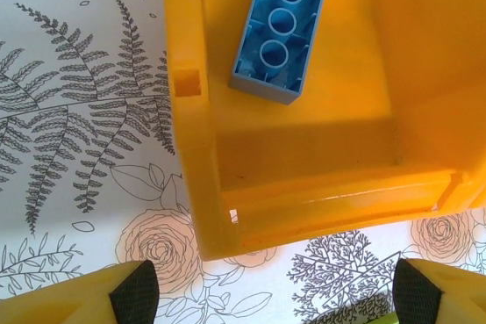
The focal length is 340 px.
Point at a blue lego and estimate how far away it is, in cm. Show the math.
Position in the image: (280, 27)
Edges: (248, 17), (314, 36)
Apparent size = √((314 - 248)² + (36 - 17)²) = 69 px
True size ≈ 3.2 cm
Depth = focal length · true size / apparent size = 340 · 3.2 / 69 = 15.8 cm
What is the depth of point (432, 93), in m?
0.155
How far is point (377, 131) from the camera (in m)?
0.181
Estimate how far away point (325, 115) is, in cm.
17.6
